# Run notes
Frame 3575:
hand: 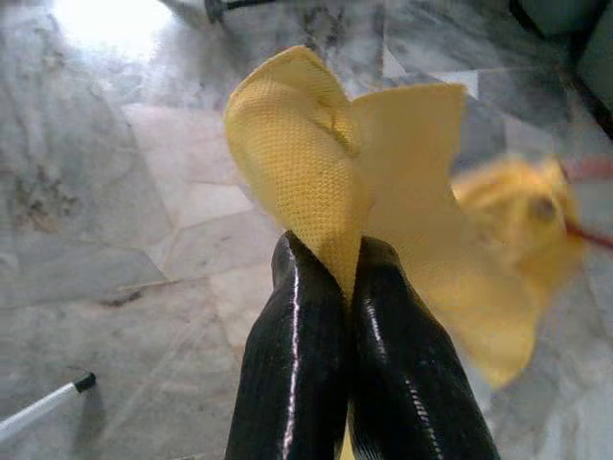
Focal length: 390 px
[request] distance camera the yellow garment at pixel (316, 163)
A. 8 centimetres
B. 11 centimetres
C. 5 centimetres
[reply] A
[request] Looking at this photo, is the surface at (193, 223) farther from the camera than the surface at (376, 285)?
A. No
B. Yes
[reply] B
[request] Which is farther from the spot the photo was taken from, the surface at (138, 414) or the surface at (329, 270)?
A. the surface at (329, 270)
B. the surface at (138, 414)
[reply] B
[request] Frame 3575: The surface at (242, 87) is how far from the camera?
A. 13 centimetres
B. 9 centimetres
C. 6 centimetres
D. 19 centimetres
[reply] B
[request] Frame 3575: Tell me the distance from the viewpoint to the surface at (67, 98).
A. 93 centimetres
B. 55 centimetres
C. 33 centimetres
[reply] A
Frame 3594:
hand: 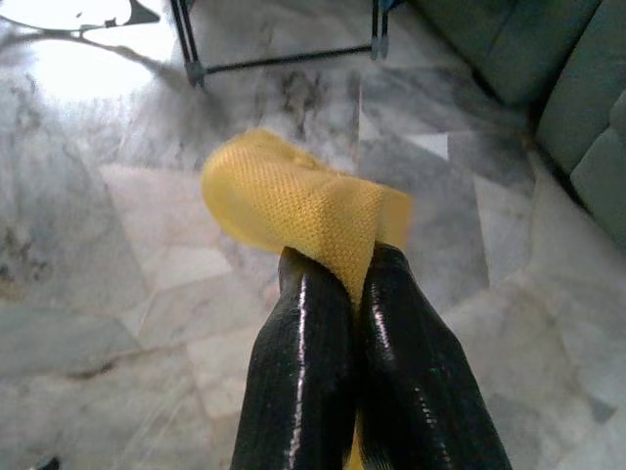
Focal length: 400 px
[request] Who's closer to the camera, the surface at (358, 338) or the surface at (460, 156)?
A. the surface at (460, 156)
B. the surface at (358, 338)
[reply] B
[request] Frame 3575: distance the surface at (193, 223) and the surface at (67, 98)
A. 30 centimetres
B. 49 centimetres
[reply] B
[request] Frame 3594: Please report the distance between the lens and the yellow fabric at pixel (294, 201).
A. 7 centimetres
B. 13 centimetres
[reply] A
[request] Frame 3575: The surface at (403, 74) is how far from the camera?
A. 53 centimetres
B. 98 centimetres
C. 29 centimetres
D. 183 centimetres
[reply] B
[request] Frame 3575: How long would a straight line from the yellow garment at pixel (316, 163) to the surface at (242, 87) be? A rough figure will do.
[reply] 3 centimetres
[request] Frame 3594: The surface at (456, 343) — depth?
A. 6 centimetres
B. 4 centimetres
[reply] A
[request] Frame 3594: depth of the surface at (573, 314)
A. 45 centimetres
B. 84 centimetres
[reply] B
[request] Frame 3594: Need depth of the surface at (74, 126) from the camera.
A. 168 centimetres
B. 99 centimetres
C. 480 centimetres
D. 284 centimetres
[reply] B
